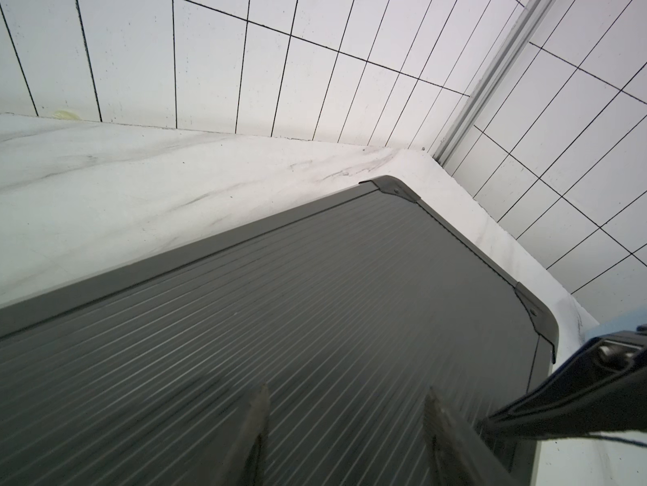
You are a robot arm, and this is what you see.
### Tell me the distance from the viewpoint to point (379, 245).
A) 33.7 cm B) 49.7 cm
A

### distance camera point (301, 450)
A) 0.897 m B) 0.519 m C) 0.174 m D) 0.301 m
C

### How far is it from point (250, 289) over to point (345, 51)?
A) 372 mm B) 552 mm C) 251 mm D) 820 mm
A

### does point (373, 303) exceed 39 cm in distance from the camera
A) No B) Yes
A

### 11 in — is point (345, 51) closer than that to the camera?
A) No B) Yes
A

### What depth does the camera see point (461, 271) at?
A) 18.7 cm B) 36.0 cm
B

